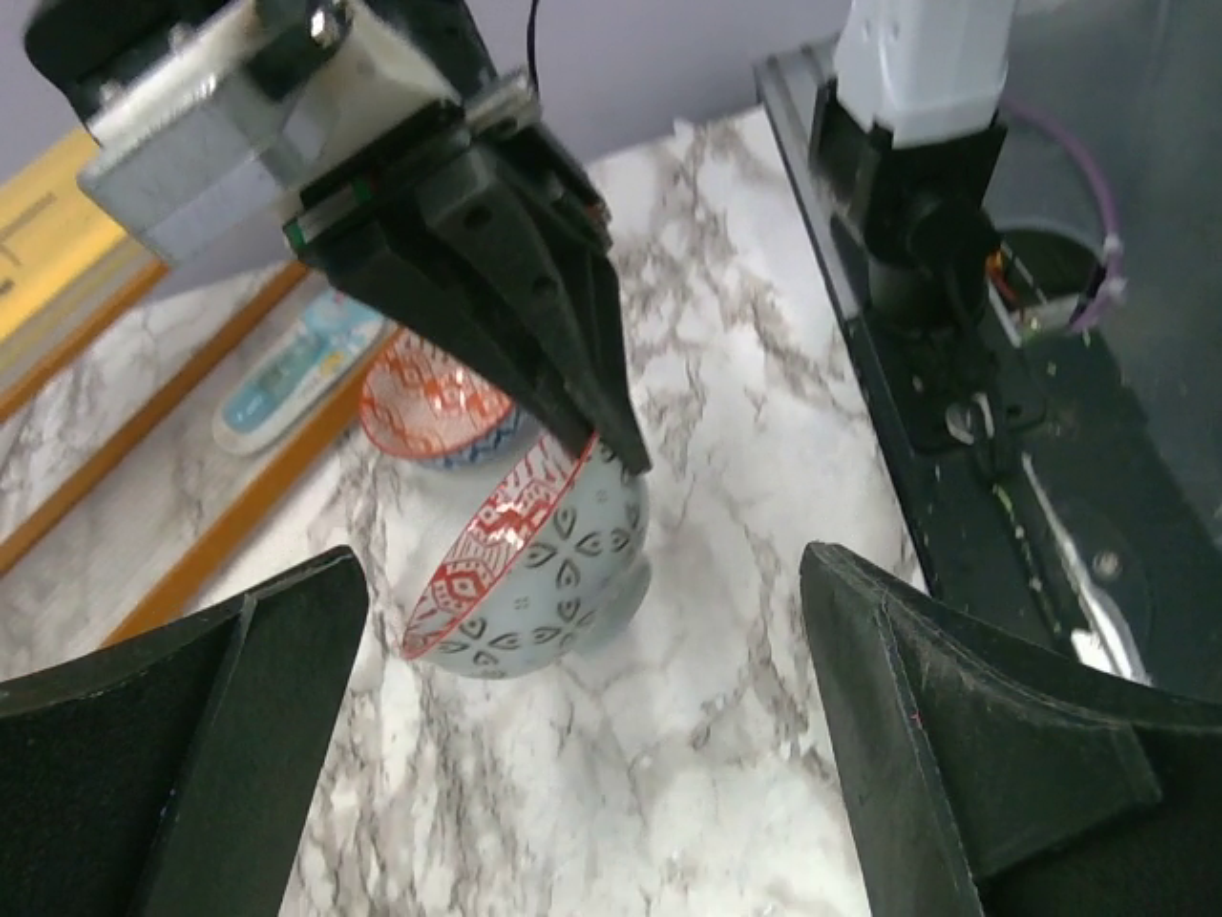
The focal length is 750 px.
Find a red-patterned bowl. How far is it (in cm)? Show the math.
Position in the image: (541, 581)
Opposite edges: (475, 675), (621, 467)
Size in the image = √((621 - 475)² + (675 - 467)²) = 254 px
Physical size ≈ 8.6 cm
Depth = focal length · physical size / size in the image = 750 · 8.6 / 254 = 25.4 cm
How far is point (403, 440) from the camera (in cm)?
47.3
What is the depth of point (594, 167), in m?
0.631
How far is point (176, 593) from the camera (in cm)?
48.7
